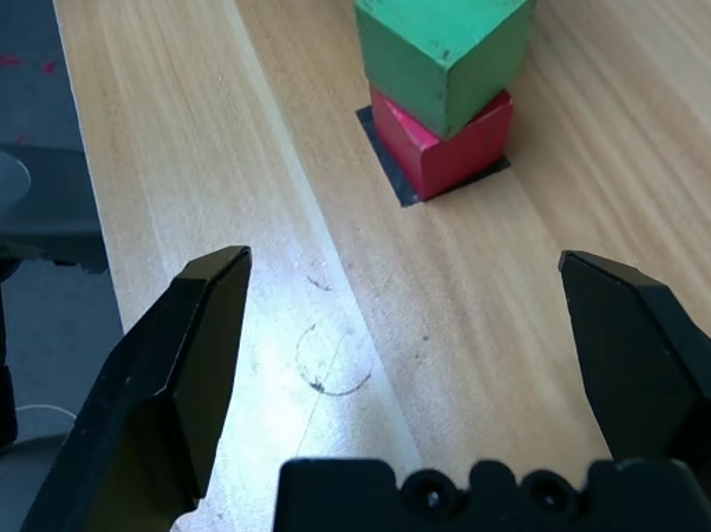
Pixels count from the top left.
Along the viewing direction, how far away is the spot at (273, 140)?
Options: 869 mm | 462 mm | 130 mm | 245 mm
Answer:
245 mm
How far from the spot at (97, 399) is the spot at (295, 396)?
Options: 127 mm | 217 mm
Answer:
127 mm
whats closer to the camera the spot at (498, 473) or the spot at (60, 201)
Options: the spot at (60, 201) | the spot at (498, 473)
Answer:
the spot at (498, 473)
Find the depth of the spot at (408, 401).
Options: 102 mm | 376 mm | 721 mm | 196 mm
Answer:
196 mm
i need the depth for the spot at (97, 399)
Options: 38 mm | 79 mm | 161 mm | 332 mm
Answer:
79 mm
